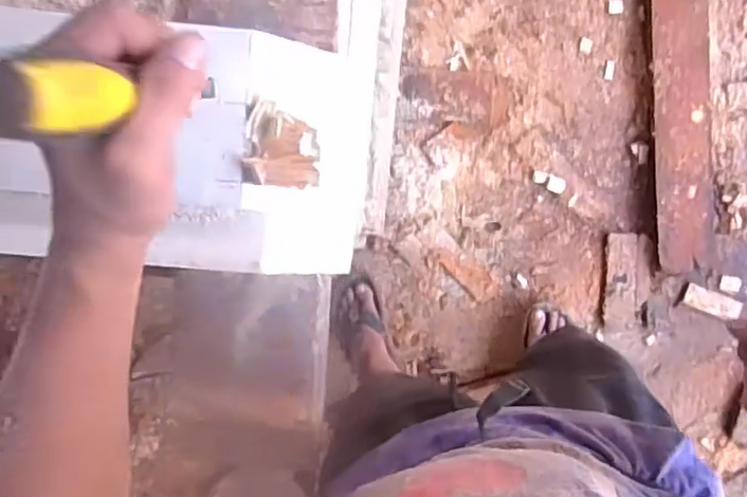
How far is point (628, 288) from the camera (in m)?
1.305
